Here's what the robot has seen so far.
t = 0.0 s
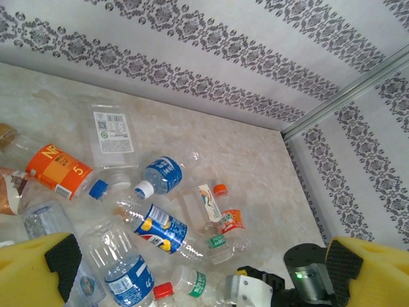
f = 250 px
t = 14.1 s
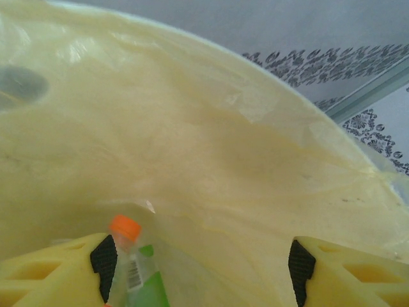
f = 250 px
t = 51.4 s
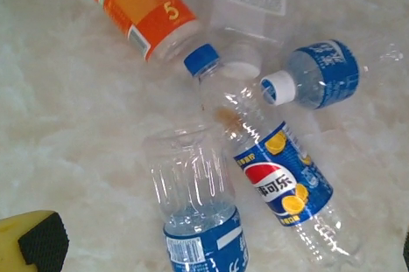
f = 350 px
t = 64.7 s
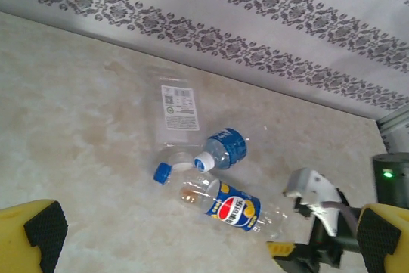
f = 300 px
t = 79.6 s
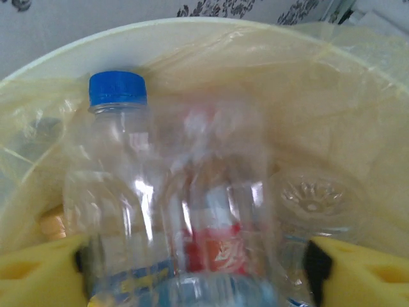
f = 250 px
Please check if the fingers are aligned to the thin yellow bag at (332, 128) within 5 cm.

No

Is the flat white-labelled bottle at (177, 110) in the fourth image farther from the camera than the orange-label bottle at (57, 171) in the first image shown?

Yes

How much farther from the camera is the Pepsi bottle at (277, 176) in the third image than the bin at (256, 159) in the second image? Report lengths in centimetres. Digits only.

13.3

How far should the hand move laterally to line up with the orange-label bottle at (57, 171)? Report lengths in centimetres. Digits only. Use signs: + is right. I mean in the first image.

-21.0

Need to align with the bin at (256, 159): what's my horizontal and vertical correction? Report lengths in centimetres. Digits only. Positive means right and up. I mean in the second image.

(3.2, 0.3)

